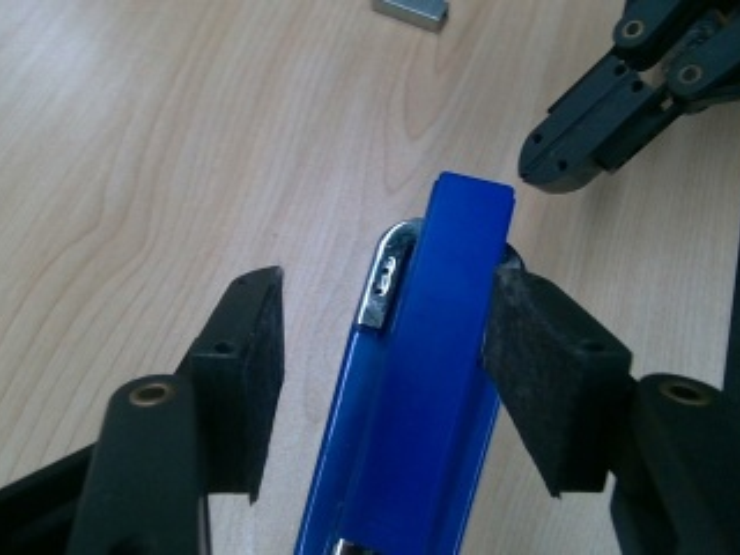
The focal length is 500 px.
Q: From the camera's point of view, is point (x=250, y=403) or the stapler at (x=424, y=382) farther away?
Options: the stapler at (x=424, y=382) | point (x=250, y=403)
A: the stapler at (x=424, y=382)
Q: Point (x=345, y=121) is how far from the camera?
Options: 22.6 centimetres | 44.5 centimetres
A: 22.6 centimetres
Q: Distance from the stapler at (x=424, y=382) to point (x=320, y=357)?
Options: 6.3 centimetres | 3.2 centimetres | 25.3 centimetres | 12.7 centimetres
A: 6.3 centimetres
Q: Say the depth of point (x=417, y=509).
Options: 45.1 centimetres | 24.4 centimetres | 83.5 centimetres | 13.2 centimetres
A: 13.2 centimetres
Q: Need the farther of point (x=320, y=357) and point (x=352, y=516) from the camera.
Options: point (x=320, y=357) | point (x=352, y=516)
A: point (x=320, y=357)
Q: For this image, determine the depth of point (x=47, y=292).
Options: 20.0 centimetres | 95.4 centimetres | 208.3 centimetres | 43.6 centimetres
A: 20.0 centimetres
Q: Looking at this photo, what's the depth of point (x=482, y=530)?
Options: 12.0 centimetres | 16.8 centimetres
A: 16.8 centimetres
